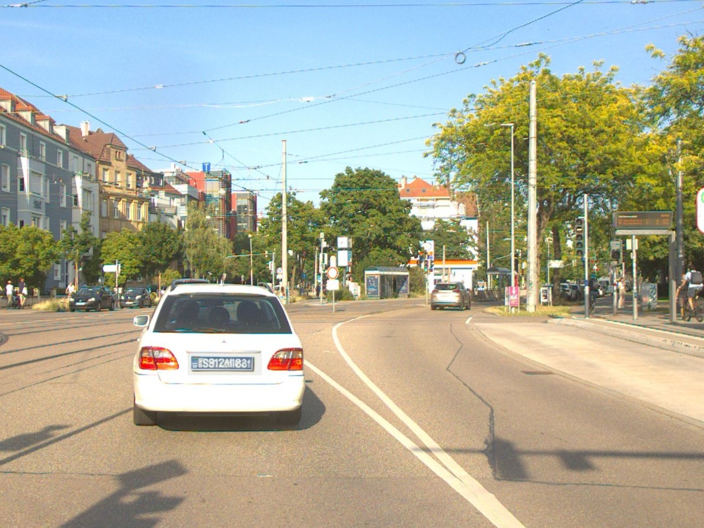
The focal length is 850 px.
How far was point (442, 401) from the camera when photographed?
455 inches

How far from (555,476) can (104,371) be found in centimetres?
931

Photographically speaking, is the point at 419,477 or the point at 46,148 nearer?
the point at 419,477

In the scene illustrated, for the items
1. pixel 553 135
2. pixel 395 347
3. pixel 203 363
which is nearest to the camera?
pixel 203 363

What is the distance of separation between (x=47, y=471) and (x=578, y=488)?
4211 millimetres

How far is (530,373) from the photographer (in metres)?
14.9

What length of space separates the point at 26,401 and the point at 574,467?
6.92m

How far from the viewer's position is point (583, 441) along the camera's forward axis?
8.56 metres

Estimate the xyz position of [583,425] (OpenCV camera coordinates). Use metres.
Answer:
(2.57, 1.71, 9.59)

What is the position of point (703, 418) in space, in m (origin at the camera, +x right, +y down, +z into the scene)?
(4.00, 1.67, 9.89)

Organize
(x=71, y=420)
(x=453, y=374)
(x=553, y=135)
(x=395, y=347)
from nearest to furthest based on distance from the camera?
(x=71, y=420) < (x=453, y=374) < (x=395, y=347) < (x=553, y=135)

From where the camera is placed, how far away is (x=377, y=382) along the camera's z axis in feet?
44.1

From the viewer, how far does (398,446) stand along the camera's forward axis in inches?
323

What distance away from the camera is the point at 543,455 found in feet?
25.9

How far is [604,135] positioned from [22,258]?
36909mm

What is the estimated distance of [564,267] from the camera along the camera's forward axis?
54.7 meters

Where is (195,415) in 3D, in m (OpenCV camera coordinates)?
(-1.43, 1.31, 7.70)

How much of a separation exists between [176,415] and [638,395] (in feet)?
23.4

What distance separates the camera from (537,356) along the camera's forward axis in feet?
59.3

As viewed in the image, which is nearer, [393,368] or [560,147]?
[393,368]

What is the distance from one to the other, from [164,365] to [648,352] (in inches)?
502

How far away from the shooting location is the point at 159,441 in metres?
8.18

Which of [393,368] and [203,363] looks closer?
[203,363]
